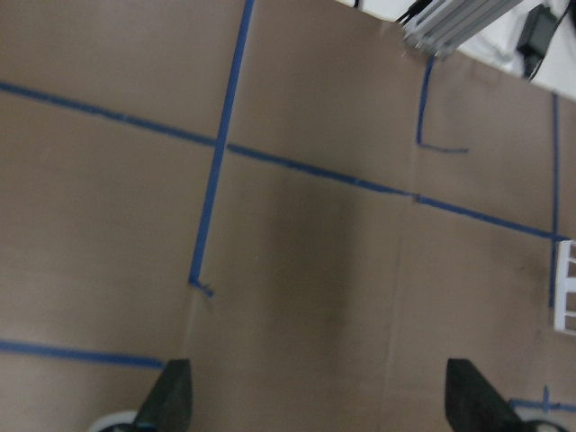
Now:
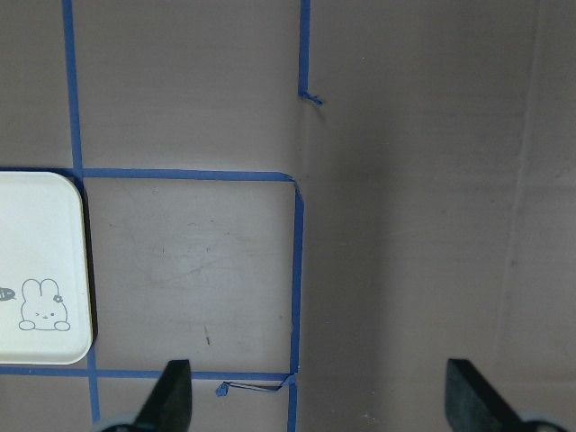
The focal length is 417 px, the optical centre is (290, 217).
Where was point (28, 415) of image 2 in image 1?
out of view
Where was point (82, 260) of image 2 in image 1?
out of view
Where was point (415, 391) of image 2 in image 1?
out of view
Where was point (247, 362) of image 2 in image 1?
out of view
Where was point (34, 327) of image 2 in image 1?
out of view
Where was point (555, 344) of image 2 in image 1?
out of view
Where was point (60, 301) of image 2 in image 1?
out of view
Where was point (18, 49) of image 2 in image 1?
out of view
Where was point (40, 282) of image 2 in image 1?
out of view
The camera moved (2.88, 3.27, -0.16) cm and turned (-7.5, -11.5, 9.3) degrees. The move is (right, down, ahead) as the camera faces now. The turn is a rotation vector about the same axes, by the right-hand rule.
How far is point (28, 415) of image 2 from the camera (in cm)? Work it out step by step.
Match in image 1: out of view, so can't triangulate
Depth by eye ~ 50.9 cm
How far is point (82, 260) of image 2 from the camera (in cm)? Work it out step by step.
Match in image 1: out of view, so can't triangulate
Depth by eye ~ 46.8 cm
